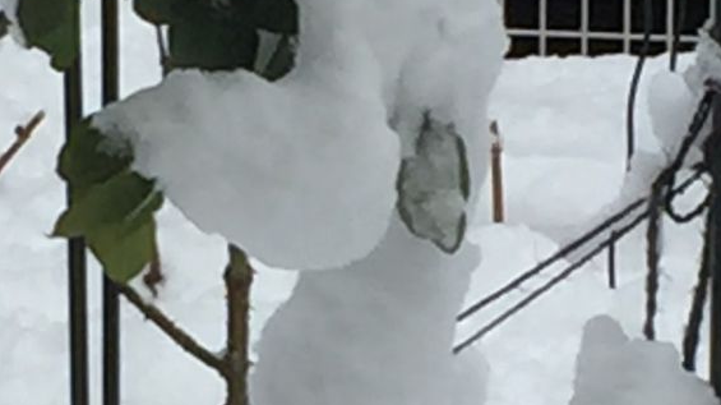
**Question:** How far away from the viewer does the metal support stake at (114, 397) sit?
**Answer:** 8.4 feet

**Question:** How far away from the viewer does the green leaf at (435, 185) sit?
**Answer:** 5.6 feet

**Question:** How far away from the viewer does the surface at (471, 87) sit?
**Answer:** 5.6 feet

**Question:** How far away from the viewer does the surface at (255, 114) sit?
**Answer:** 5.4 feet

**Question:** How far away from the viewer does the surface at (460, 79) sit?
**Answer:** 5.6 feet

**Question:** How far away from the viewer does the surface at (346, 288) sit?
**Answer:** 5.8 feet

